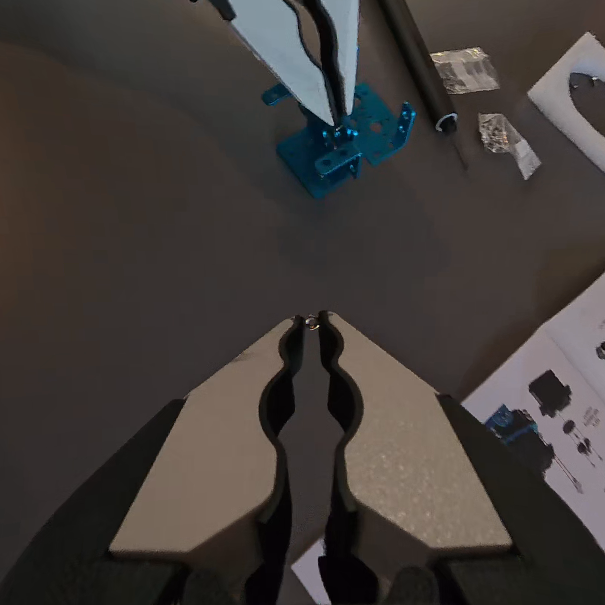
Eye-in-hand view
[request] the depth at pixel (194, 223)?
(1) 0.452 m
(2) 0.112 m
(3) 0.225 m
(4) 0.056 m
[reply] 3
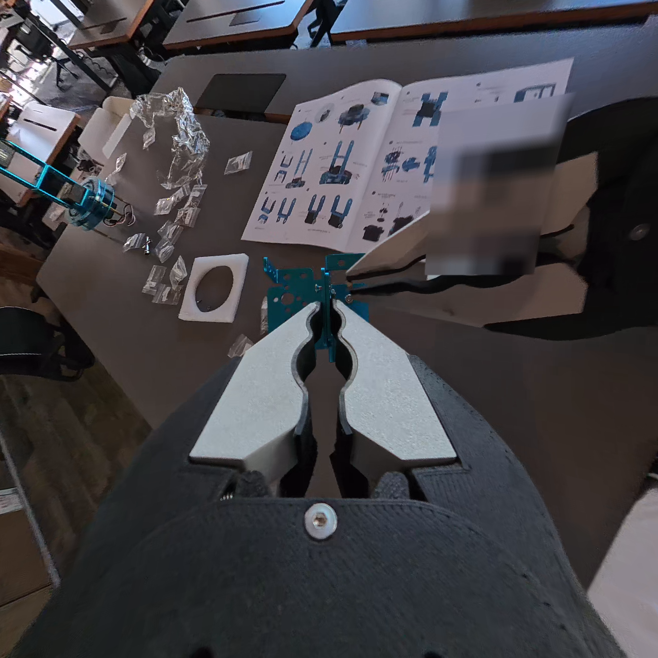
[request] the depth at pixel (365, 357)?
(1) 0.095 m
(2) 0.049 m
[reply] 1
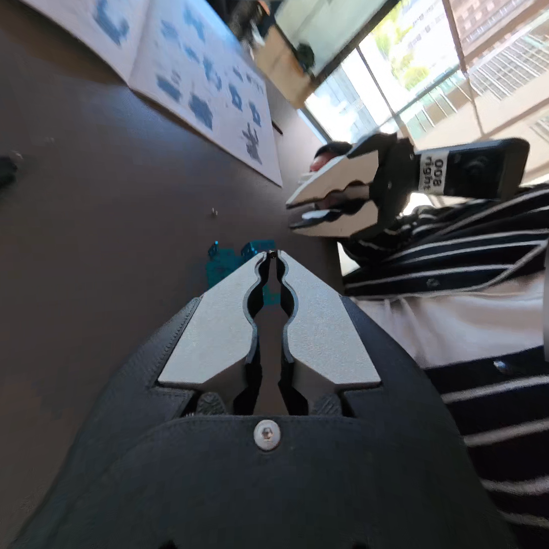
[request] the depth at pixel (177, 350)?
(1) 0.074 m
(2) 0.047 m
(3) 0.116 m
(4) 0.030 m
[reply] 1
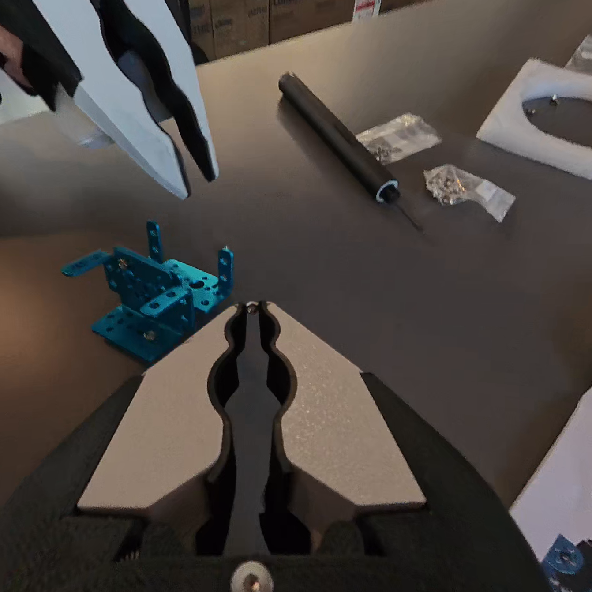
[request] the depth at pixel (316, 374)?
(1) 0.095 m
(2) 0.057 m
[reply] 1
